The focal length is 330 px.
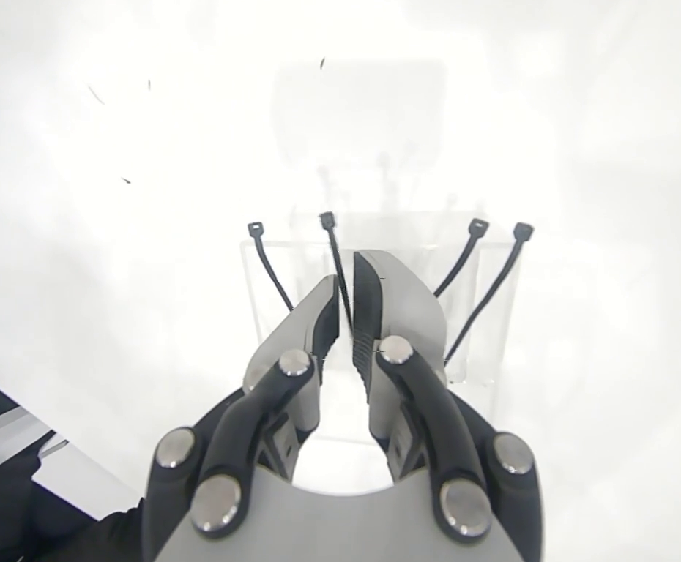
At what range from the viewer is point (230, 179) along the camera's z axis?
15.1cm

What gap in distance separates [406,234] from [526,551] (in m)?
0.11

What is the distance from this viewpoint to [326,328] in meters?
0.11

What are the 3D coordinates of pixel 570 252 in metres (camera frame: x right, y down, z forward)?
(0.097, -0.012, 0.135)

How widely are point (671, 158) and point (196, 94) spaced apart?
0.19 meters

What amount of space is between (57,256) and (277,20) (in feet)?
0.58

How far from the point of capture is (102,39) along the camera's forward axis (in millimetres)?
136

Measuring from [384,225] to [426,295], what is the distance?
5.1 cm

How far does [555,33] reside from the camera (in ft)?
0.35

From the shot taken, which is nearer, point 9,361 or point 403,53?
point 403,53

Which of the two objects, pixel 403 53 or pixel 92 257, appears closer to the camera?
pixel 403 53

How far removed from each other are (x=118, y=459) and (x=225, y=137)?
0.886 feet

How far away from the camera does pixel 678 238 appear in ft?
0.41

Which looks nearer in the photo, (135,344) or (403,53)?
(403,53)

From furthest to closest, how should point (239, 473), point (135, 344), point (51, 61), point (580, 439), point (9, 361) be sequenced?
point (9, 361), point (135, 344), point (580, 439), point (51, 61), point (239, 473)

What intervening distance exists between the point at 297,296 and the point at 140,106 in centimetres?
11.2

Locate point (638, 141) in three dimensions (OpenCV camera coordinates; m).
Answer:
(0.107, -0.050, 0.115)

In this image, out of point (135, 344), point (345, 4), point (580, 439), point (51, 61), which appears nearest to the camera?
point (345, 4)

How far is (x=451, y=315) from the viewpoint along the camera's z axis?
158 millimetres

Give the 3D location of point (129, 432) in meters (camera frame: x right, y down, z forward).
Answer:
(-0.157, 0.112, 0.247)

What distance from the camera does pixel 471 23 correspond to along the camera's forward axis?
0.11 m

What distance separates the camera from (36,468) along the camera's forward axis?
0.81 m

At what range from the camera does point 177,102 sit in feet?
0.46
